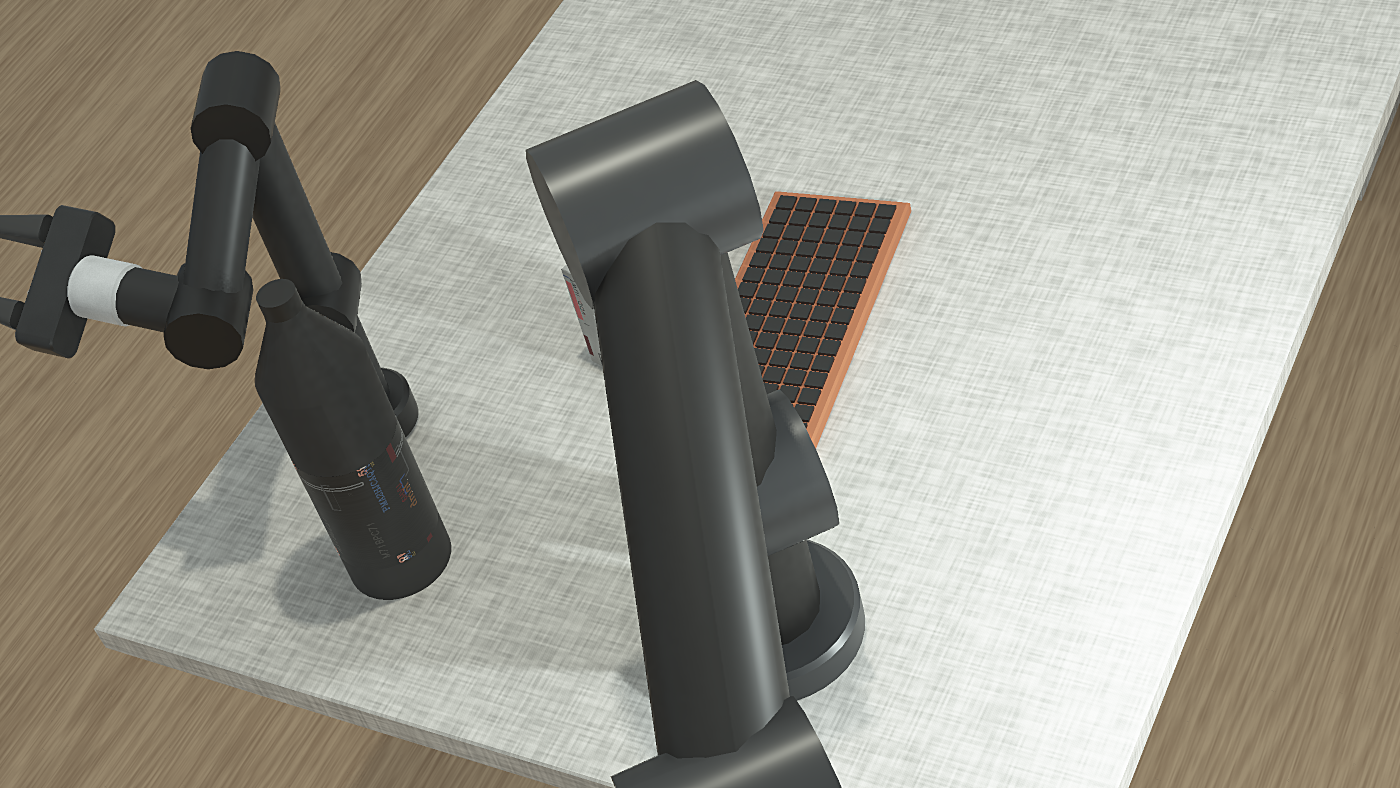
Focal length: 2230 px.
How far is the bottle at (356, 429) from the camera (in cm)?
169.7
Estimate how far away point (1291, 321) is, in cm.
183.5
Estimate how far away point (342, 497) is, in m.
1.732
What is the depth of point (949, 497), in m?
1.780
